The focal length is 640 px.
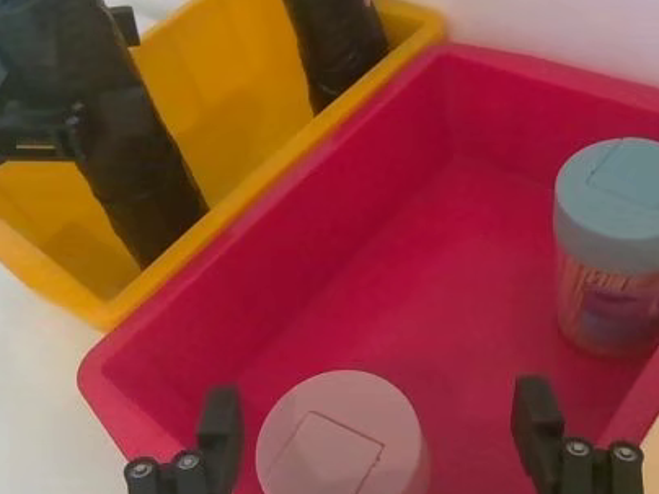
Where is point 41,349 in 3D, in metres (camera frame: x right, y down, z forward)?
(-0.157, 0.057, 0.353)

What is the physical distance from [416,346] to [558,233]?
0.094m

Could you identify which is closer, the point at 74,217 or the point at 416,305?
the point at 416,305

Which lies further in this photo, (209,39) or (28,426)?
(209,39)

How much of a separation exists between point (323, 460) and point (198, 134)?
0.307m

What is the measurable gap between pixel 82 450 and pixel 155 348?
0.088 metres

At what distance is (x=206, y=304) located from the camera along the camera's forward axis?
10.73 inches

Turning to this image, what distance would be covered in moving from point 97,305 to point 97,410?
0.050 metres

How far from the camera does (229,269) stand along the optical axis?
0.906ft

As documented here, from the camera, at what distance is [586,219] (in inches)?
8.40

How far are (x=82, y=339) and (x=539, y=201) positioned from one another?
25.4 cm

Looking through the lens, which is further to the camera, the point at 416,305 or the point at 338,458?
the point at 416,305

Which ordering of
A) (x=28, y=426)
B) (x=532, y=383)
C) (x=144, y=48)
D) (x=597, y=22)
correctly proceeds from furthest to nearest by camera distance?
(x=144, y=48)
(x=28, y=426)
(x=597, y=22)
(x=532, y=383)

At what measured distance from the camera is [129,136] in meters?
0.284

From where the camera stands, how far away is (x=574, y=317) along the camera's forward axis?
10.02 inches

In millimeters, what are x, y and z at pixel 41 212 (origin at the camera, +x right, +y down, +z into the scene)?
(-172, -20, 390)

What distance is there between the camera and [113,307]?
0.261 m

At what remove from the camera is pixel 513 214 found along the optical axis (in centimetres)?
33.0

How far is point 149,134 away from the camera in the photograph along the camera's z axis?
0.954 feet

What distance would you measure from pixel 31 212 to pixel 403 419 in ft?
0.961

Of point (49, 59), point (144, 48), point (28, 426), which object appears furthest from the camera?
point (144, 48)

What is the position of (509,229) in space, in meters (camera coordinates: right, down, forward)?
(0.092, -0.009, 0.325)

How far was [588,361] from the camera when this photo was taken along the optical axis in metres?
0.268
